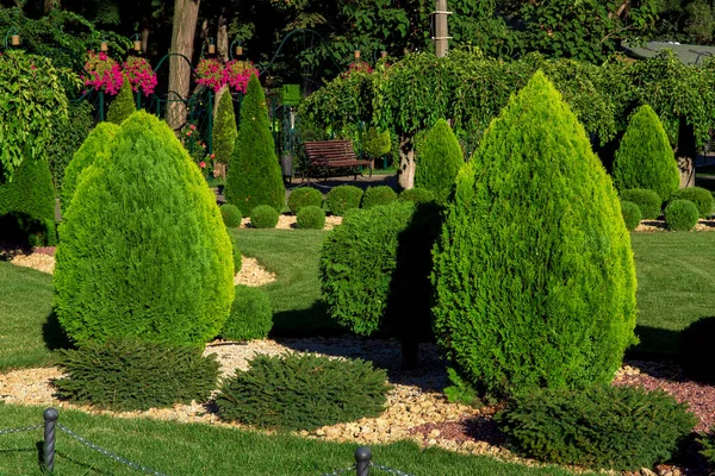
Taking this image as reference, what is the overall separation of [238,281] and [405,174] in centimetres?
861

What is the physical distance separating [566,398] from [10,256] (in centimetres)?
1119

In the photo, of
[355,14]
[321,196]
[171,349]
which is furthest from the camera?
[355,14]

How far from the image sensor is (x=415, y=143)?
852 inches

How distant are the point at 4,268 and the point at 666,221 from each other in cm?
1110

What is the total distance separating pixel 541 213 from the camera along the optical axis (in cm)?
703

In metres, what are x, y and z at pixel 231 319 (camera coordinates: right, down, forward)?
(-1.20, 0.78, 10.22)

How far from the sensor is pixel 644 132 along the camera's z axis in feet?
69.6

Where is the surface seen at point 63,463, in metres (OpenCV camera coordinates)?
(-1.77, 1.36, 6.44)

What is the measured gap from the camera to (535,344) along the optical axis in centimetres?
701

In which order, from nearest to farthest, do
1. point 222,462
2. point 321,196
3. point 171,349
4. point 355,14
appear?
point 222,462 < point 171,349 < point 321,196 < point 355,14

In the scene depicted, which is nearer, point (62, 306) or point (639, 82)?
point (62, 306)

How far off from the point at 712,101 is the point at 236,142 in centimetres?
1045

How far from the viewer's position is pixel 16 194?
1623 centimetres

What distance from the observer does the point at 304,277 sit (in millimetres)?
14297

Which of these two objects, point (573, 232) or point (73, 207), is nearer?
point (573, 232)

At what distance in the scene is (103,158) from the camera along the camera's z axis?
29.2 ft

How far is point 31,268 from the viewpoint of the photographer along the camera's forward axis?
49.4 ft

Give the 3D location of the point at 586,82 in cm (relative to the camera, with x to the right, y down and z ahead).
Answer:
(475, -322, 2217)

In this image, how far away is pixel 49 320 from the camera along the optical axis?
11586 millimetres

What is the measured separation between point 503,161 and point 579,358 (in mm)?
1407

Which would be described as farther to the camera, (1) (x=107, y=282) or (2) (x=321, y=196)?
(2) (x=321, y=196)

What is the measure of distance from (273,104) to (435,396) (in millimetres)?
19920
